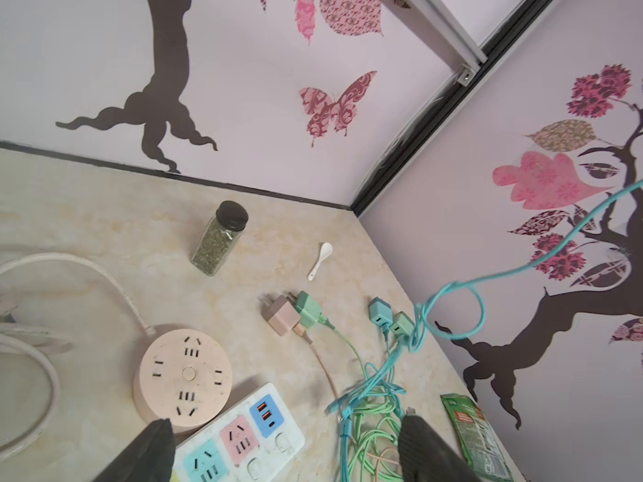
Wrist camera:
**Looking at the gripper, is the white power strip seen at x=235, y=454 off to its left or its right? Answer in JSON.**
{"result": "left"}

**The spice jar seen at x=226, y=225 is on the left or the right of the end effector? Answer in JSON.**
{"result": "left"}

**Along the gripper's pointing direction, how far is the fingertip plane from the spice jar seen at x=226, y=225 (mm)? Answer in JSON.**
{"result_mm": 319}

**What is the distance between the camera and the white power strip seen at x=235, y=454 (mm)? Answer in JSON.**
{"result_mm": 307}

